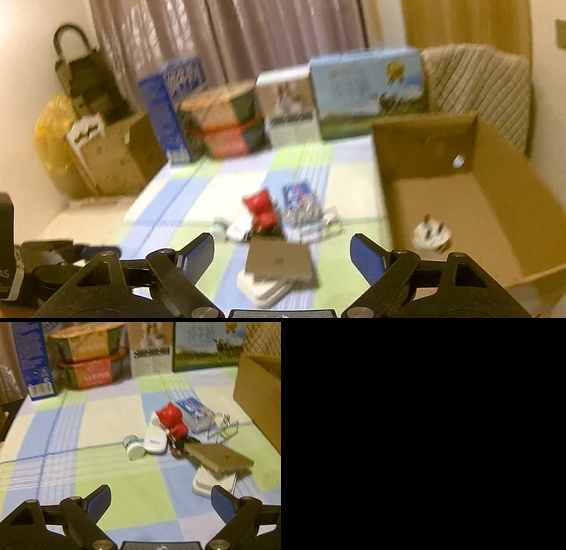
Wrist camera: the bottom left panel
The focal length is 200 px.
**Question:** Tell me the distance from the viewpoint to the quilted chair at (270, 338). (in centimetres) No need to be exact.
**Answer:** 65 centimetres.

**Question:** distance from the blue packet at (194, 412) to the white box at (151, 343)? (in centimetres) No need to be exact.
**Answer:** It comes to 27 centimetres.

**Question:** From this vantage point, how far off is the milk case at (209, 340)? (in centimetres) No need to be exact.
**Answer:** The milk case at (209, 340) sits about 54 centimetres away.

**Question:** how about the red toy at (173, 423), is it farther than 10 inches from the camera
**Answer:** Yes

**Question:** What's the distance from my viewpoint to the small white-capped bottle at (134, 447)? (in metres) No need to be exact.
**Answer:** Maybe 0.33 metres.

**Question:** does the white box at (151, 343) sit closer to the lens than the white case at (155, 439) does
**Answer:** No

